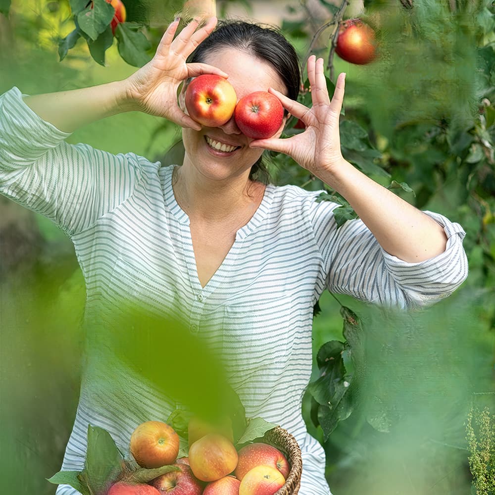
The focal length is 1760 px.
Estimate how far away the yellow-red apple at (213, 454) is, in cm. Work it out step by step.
Endpoints: (188, 458), (238, 458)
True span ≈ 6.6 cm
Span in pixels = 238 - 188 = 50 px
Depth = focal length * true span / span in pixels = 1760 * 6.6 / 50 = 232.3 cm
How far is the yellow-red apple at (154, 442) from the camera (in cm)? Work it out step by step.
Endpoints: (129, 444), (179, 444)
True span ≈ 6.7 cm
Span in pixels = 179 - 129 = 50 px
Depth = focal length * true span / span in pixels = 1760 * 6.7 / 50 = 235.8 cm
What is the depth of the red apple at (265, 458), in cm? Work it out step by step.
Endpoints: (235, 468), (289, 468)
True span ≈ 7.6 cm
Span in pixels = 289 - 235 = 54 px
Depth = focal length * true span / span in pixels = 1760 * 7.6 / 54 = 247.7 cm
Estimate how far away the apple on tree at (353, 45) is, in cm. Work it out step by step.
Endpoints: (355, 19), (355, 64)
True span ≈ 7.9 cm
Span in pixels = 64 - 19 = 45 px
Depth = focal length * true span / span in pixels = 1760 * 7.9 / 45 = 309.0 cm
